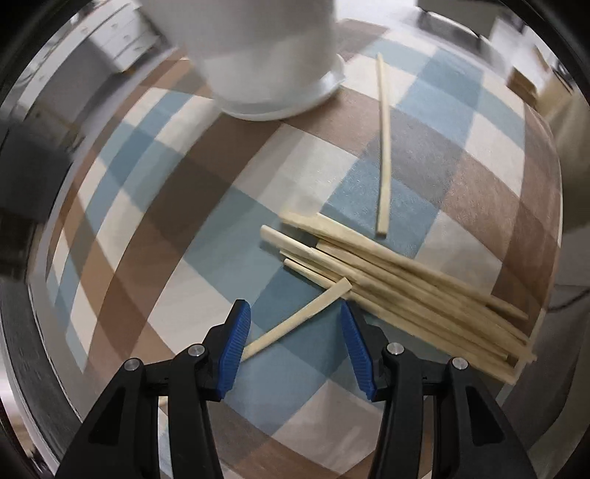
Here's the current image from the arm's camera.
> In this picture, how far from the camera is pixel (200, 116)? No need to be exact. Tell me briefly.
In this image, the depth of pixel (200, 116) is roughly 16 centimetres.
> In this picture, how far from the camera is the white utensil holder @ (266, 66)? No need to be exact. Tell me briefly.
In this image, the depth of the white utensil holder @ (266, 66) is roughly 8 centimetres.
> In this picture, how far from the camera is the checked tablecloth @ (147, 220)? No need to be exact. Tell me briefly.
In this image, the depth of the checked tablecloth @ (147, 220) is roughly 15 centimetres.
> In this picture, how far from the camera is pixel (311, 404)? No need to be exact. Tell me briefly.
In this image, the depth of pixel (311, 404) is roughly 11 centimetres.
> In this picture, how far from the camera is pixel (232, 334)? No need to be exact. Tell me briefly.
In this image, the depth of pixel (232, 334) is roughly 9 centimetres.
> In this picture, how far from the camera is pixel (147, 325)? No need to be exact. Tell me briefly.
In this image, the depth of pixel (147, 325) is roughly 14 centimetres.
